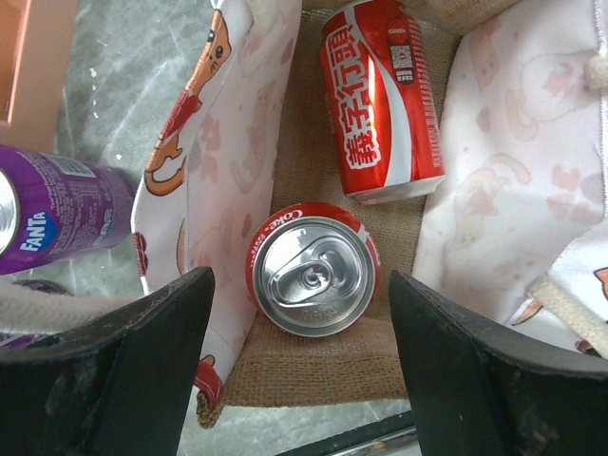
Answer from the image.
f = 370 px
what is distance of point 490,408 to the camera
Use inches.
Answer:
2.8
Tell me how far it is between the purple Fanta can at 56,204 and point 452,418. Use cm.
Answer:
19.2
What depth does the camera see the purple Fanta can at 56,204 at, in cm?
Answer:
18.2
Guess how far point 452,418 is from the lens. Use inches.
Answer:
3.5
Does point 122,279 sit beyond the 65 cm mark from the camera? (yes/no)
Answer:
no
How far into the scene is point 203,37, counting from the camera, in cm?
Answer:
26.7
